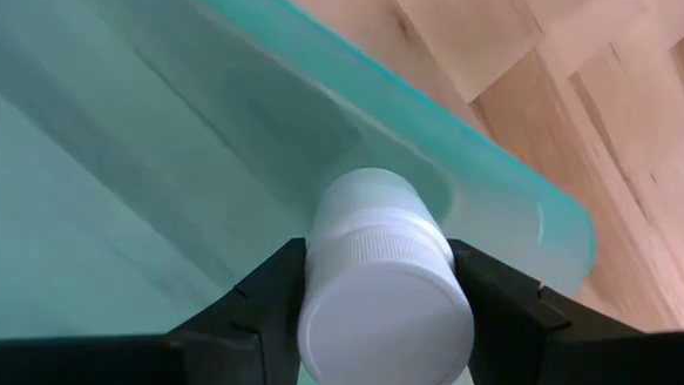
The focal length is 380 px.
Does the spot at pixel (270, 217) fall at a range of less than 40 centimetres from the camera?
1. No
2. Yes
2
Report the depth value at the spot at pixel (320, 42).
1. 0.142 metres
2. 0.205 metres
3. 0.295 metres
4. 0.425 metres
1
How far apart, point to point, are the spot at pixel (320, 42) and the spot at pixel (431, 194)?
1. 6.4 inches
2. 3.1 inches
2
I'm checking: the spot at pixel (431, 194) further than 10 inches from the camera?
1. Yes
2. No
2
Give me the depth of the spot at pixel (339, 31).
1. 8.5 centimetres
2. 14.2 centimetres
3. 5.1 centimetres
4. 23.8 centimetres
2
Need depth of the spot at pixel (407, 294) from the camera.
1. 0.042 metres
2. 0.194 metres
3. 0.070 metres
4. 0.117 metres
3
